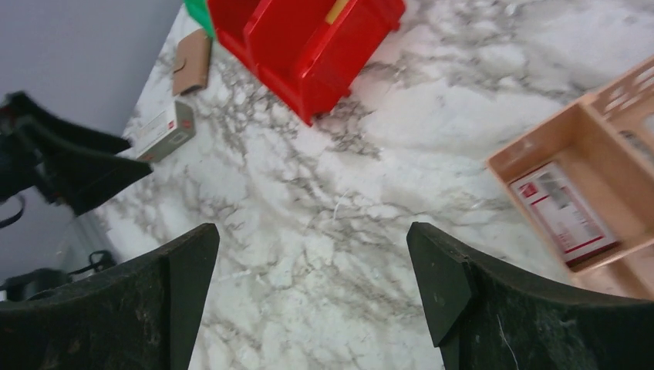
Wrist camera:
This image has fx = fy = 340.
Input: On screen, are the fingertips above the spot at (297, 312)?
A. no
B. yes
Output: B
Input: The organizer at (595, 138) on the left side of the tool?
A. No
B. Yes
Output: A
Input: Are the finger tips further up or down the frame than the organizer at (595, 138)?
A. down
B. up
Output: A
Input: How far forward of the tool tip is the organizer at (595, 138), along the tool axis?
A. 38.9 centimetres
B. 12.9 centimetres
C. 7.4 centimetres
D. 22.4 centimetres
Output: C
